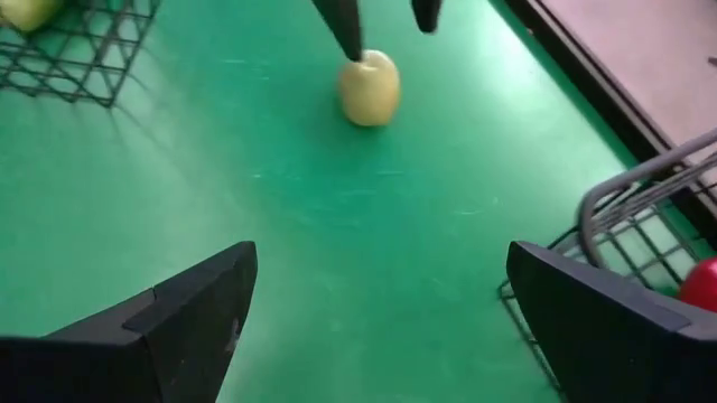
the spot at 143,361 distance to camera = 5.9cm
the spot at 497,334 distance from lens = 22.4cm
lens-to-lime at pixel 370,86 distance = 24.3cm
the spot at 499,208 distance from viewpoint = 26.1cm
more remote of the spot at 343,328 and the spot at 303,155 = the spot at 303,155
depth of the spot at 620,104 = 29.3cm
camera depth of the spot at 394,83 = 25.1cm
